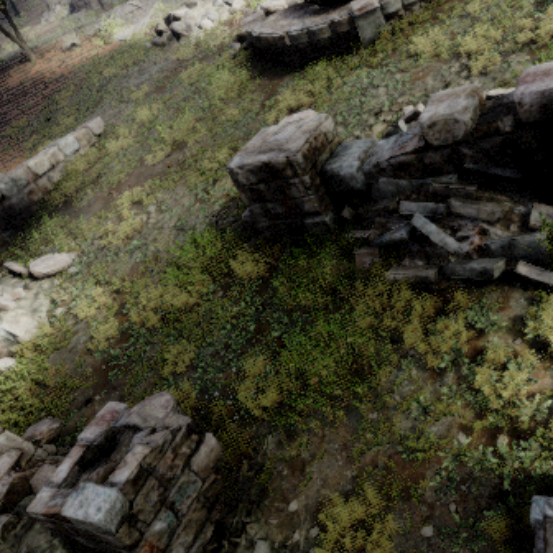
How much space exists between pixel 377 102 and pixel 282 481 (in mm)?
7631

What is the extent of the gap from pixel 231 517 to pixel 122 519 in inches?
52.4

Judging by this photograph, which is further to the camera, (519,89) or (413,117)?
(413,117)

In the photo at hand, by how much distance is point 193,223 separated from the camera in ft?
35.9

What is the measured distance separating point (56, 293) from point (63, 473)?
6413mm

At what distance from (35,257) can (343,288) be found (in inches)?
330

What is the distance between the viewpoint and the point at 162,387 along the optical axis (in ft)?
25.5

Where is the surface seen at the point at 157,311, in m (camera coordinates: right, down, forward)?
(-1.97, 0.64, 9.39)

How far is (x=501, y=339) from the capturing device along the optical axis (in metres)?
5.55

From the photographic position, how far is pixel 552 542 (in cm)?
361

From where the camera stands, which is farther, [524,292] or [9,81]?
[9,81]

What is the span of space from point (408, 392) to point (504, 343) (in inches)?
46.9

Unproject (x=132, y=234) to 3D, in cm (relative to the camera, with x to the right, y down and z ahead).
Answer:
(-295, -84, 1176)

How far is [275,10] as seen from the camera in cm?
1621

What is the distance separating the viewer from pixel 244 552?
5.34m

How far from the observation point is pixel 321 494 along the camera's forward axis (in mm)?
5361

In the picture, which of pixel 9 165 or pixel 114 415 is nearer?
pixel 114 415

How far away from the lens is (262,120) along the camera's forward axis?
41.5 feet

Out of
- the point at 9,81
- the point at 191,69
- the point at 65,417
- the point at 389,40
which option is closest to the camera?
the point at 65,417

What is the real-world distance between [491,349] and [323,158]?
3964mm

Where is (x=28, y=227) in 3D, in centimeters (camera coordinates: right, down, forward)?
(-633, -120, 1492)

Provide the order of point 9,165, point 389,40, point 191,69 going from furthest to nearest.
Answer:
point 9,165, point 191,69, point 389,40

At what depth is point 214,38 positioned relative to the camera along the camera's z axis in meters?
18.9
